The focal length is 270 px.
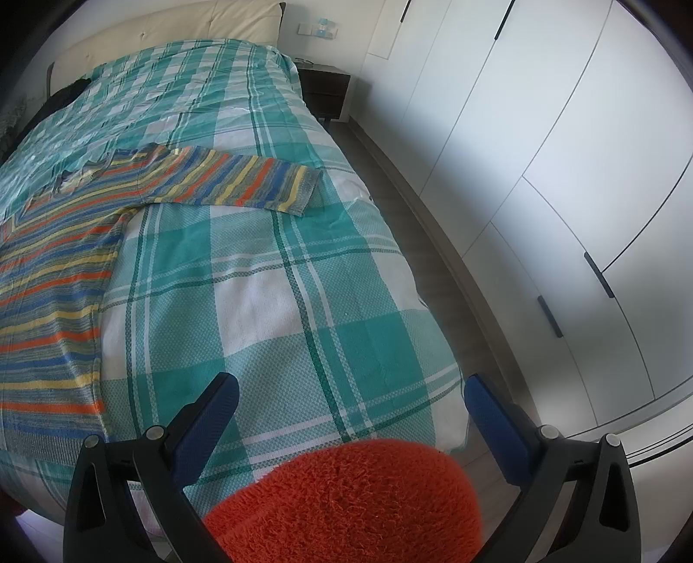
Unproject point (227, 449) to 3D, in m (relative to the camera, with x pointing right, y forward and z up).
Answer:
(-0.093, 0.160, -0.116)

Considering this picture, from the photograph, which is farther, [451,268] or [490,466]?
[451,268]

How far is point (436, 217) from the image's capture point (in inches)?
42.96

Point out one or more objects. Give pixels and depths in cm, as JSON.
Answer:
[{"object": "dark nightstand", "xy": [329, 91], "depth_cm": 123.0}]

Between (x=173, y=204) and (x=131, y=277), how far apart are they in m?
0.121

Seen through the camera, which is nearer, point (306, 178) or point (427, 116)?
point (306, 178)

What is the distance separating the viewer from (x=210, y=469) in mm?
147

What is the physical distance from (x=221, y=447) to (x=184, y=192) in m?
0.312

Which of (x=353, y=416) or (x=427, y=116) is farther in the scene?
(x=427, y=116)

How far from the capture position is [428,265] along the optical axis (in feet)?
3.493

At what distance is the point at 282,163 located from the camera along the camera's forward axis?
351 mm

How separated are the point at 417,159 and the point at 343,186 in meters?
0.976

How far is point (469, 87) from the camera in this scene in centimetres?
72.2

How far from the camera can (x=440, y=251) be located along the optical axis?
1.095 metres

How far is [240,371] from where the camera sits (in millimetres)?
193

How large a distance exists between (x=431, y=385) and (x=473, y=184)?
34.60 inches

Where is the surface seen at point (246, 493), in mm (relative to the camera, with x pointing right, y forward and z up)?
(-66, 124, -125)

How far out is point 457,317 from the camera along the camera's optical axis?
94.9 centimetres
